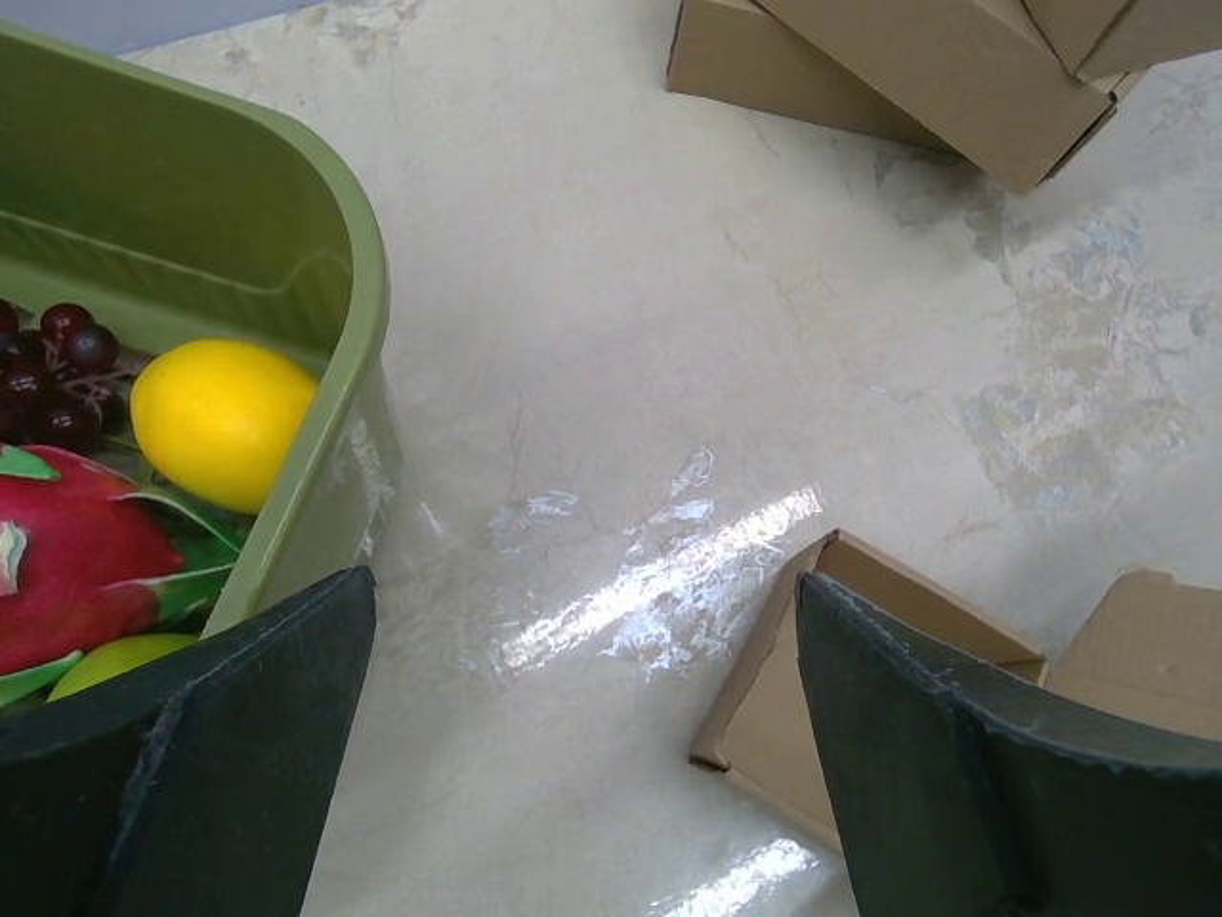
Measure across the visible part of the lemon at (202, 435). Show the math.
Real span ≈ 6.2 cm
Edges: (179, 486), (246, 342)
Apparent span = √((246 − 179)² + (486 − 342)²) = 159 px
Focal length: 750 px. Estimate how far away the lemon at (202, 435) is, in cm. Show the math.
Depth = focal length × real span ÷ apparent span = 750 × 6.2 ÷ 159 = 29.2 cm
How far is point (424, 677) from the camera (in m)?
0.34
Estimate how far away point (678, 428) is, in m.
0.39
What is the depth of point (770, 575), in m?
0.37
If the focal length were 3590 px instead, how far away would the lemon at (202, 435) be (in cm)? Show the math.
Depth = focal length × real span ÷ apparent span = 3590 × 6.2 ÷ 159 = 140.0 cm
